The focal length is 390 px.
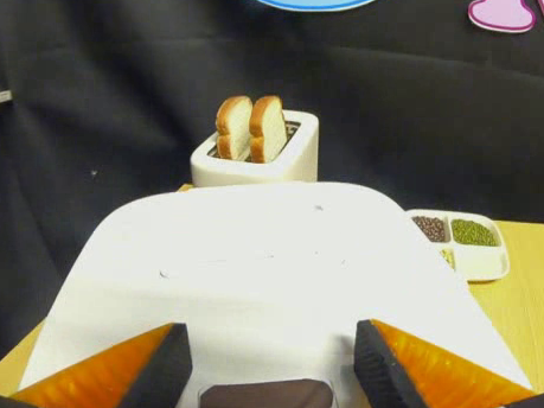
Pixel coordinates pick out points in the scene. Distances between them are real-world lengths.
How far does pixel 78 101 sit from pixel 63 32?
163mm

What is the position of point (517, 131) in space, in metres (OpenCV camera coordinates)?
(0.398, -0.125, 0.510)

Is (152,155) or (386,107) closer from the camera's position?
(386,107)

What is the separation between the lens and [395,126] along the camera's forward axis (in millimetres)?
582

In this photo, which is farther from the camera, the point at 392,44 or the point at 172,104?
the point at 172,104

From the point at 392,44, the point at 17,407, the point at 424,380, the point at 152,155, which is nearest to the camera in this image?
the point at 17,407

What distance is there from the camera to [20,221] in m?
0.723

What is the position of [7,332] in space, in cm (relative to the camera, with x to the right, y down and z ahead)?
(-62.9, 36.9, 70.0)

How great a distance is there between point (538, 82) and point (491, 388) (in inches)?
22.61

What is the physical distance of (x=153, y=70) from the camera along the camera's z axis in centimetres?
61.0

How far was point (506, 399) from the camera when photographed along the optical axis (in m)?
0.083

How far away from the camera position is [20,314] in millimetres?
736

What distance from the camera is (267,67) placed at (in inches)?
22.77

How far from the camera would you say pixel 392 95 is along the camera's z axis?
554 mm

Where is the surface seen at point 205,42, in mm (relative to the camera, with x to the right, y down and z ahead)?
(-111, -304, 571)

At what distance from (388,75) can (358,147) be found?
0.486 ft

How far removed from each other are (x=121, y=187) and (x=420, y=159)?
59.9 centimetres

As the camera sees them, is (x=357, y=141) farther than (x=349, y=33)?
Yes

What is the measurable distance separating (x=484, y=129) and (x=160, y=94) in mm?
565

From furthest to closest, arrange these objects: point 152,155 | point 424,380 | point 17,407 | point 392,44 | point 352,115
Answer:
point 152,155 → point 352,115 → point 392,44 → point 424,380 → point 17,407

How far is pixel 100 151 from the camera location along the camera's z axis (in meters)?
0.721

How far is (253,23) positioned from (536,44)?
459mm

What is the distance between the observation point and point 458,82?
0.513m
